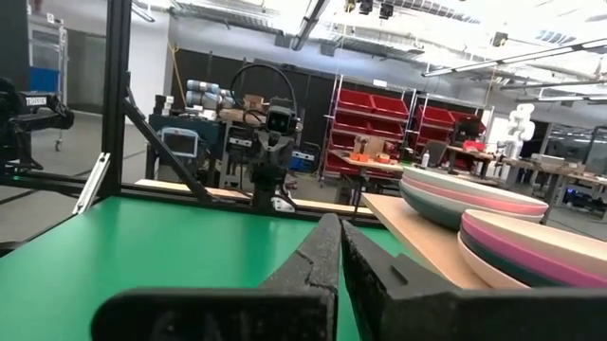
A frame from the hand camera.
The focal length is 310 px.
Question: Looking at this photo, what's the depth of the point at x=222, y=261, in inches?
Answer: The depth is 20.0 in.

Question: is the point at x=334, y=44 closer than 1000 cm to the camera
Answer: Yes

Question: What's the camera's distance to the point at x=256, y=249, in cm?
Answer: The point at x=256, y=249 sits about 56.9 cm away.

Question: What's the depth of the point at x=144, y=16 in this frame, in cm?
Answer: Somewhere near 438.0 cm.

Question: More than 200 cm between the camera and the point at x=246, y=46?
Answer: Yes

